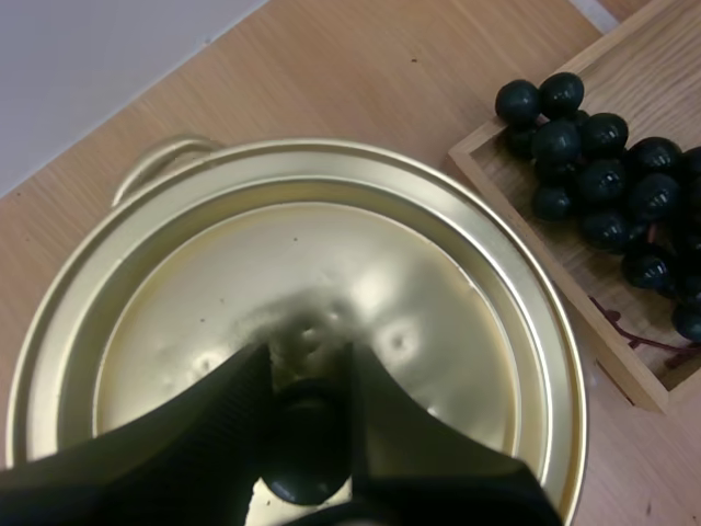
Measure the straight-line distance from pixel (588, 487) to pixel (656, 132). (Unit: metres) approximately 0.189 m
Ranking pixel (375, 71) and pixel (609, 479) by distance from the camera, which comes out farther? pixel (375, 71)
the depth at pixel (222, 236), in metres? approximately 0.140 m
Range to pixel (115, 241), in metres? approximately 0.134 m
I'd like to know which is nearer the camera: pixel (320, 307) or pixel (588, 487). pixel (320, 307)
